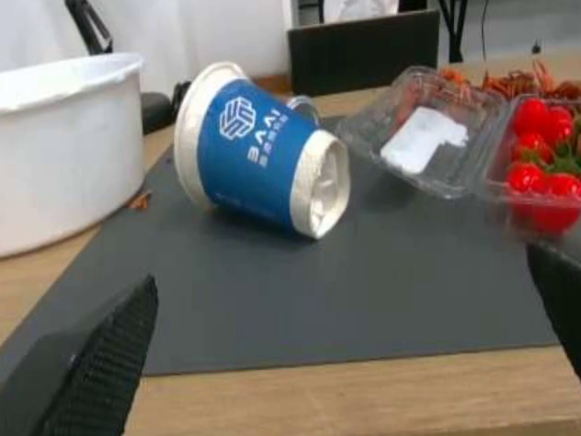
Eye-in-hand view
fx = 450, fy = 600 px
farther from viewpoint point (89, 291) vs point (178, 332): point (89, 291)
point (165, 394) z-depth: 0.218 metres
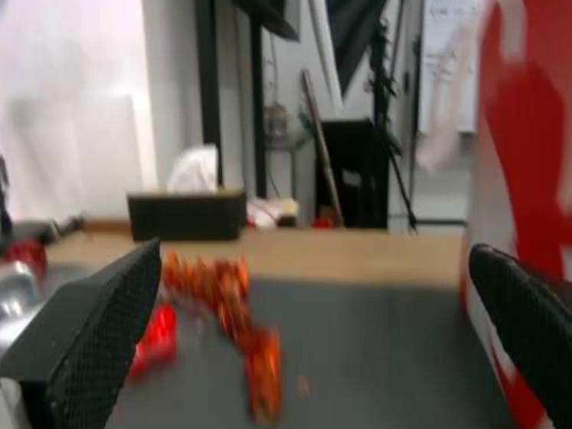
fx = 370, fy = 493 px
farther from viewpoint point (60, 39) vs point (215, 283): point (60, 39)
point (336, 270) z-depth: 0.632 metres
